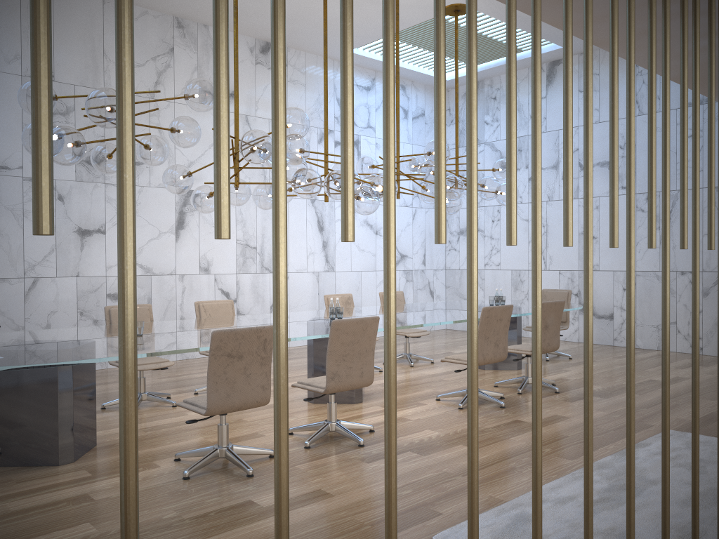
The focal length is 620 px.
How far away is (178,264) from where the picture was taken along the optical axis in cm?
908

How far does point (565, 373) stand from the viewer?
7.86 metres

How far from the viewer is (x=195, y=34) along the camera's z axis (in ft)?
30.3

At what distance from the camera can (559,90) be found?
11048 millimetres

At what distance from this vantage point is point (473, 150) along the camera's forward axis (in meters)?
1.28

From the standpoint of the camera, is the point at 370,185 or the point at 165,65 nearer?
the point at 370,185

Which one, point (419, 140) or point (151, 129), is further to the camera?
point (419, 140)

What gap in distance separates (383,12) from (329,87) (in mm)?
10214

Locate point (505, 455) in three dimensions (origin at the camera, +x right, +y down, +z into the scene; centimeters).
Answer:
(107, 137, 457)

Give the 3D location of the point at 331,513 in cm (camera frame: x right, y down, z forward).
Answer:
(-16, 139, 354)

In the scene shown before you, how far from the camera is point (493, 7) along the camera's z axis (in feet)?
28.7

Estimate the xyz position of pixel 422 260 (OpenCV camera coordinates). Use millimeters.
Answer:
(1268, -191, 12568)

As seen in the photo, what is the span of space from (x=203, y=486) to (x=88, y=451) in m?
1.29

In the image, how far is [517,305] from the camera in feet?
27.0

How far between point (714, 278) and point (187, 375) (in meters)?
7.63

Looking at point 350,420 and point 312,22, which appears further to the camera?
point 312,22

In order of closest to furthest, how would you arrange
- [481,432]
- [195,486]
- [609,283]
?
1. [195,486]
2. [481,432]
3. [609,283]

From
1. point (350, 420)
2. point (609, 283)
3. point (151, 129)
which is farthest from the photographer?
point (609, 283)

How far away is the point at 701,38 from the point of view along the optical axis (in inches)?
118

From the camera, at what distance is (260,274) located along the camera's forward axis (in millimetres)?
10016

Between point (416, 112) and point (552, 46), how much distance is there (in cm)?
290

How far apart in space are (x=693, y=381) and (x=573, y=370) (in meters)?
6.26

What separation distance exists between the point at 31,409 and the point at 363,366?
2.42 metres
